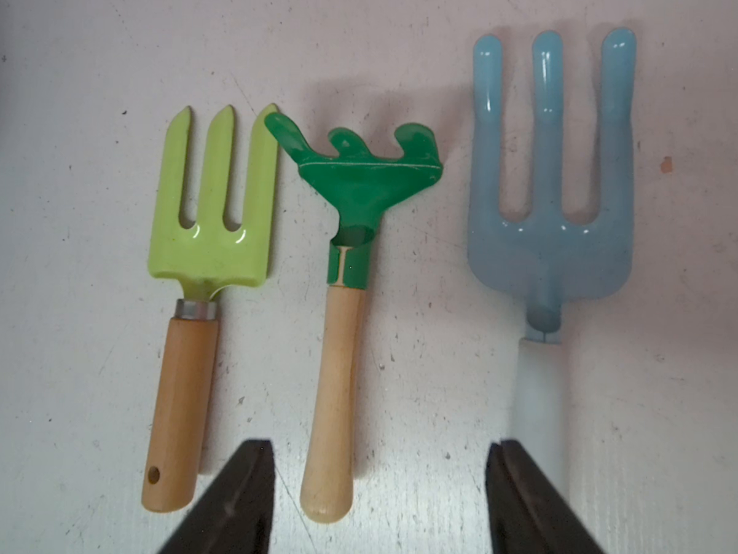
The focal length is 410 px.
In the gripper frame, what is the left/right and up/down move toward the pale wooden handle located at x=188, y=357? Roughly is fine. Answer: 0.10 m left and 0.05 m down.
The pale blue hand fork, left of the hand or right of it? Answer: Right.
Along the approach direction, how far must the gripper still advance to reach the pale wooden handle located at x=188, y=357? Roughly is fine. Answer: About 0.09 m.
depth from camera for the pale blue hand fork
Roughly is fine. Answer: About 0.17 m.
